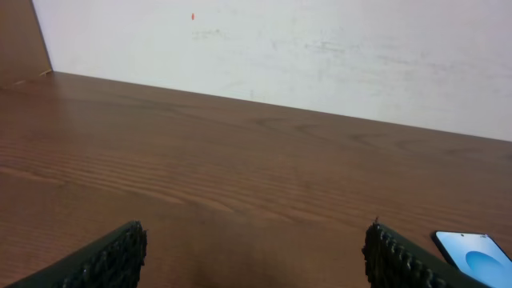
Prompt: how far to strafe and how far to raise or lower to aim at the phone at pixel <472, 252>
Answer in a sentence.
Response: To point right at the phone at pixel <472, 252>, I need to shift 252 millimeters to the right and 175 millimeters down.

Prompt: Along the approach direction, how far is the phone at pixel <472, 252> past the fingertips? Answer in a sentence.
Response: Counting only the direction the gripper points, the phone at pixel <472, 252> is ahead of the jaw tips by 145 millimeters.

